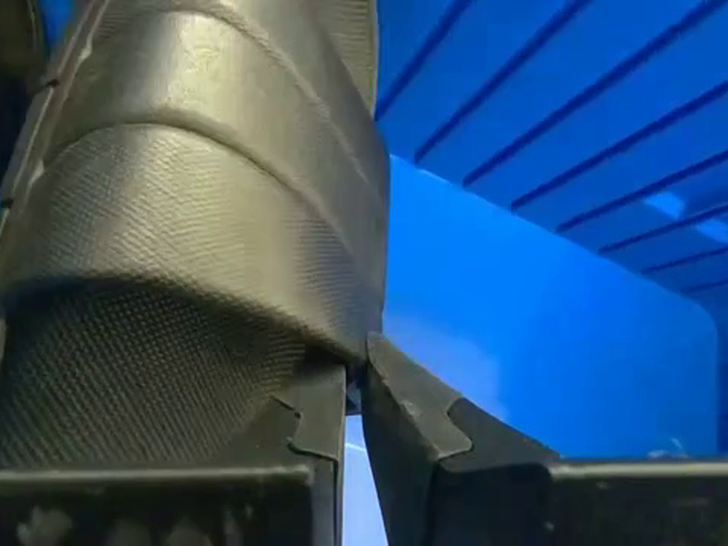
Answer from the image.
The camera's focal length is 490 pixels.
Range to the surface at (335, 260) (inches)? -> About 3.7 in.
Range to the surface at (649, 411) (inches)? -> About 11.7 in.
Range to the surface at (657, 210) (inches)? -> About 10.6 in.
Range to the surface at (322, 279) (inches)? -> About 3.5 in.
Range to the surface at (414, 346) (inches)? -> About 10.0 in.
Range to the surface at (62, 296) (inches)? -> About 2.7 in.
